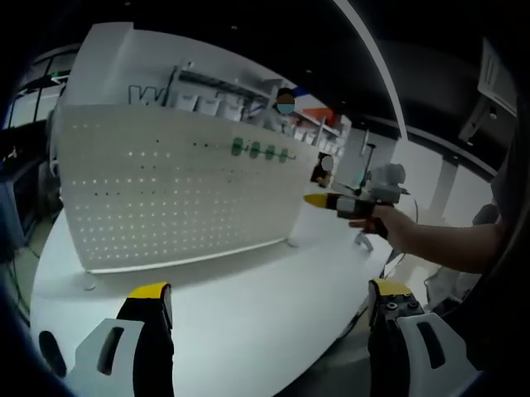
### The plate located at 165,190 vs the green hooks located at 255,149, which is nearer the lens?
plate

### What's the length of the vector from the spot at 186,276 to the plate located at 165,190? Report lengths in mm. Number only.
218

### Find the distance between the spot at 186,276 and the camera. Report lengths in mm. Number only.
378

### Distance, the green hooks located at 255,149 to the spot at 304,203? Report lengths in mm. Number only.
858

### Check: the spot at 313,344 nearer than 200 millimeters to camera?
No

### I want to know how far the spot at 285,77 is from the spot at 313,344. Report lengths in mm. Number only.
3916

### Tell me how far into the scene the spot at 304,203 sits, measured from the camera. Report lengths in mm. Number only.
1217

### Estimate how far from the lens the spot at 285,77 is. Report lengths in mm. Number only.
2932

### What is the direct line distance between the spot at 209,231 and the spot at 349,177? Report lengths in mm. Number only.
4947

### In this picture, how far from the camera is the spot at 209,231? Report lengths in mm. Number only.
438

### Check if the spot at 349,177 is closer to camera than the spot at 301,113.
No

